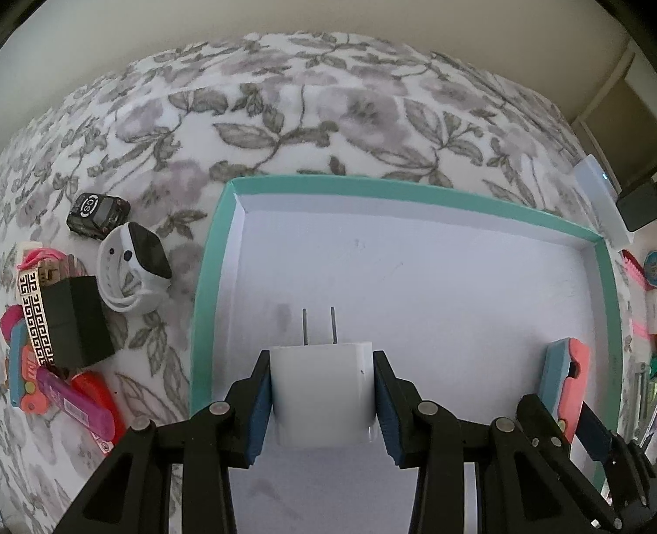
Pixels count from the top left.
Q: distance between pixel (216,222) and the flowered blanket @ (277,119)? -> That's roughly 11.6cm.
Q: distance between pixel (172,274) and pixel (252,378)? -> That's roughly 9.0cm.
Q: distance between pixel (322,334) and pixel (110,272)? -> That's roughly 14.1cm.
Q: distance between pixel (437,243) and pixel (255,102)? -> That's roughly 17.7cm.
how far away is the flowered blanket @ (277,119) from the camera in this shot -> That's 18.4cm.
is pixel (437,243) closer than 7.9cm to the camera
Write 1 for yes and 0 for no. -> 0
